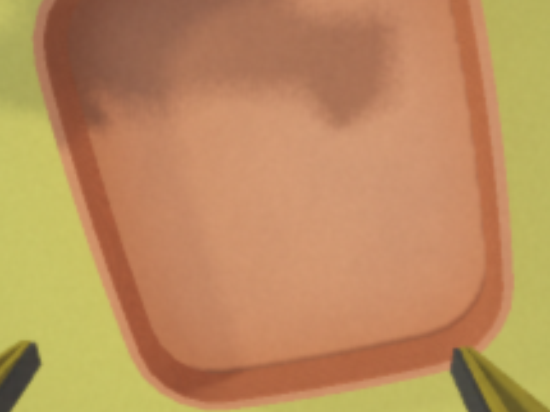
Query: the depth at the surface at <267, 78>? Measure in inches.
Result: Approximately 9.2 in.
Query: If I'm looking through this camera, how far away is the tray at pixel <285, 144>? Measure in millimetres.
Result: Approximately 244 mm.
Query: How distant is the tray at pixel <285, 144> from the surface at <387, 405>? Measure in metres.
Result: Approximately 0.164 m.
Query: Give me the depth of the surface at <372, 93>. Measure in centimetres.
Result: Approximately 23.5 cm.
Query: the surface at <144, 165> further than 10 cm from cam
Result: Yep.
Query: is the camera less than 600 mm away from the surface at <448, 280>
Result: Yep.
